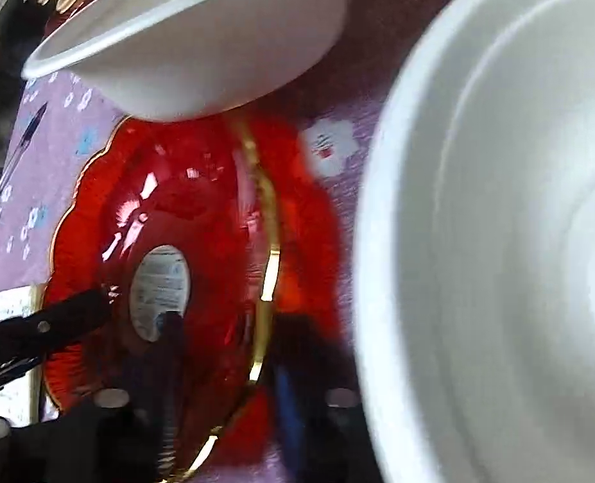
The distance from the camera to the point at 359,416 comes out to 7.7 centimeters.
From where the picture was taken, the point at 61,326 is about 13.3 centimeters away.
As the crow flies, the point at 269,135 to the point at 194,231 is 4.8 centimeters.
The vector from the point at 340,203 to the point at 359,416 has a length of 7.1 centimeters.
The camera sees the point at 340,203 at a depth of 12.8 centimeters.
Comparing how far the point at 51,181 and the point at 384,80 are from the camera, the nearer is the point at 384,80.
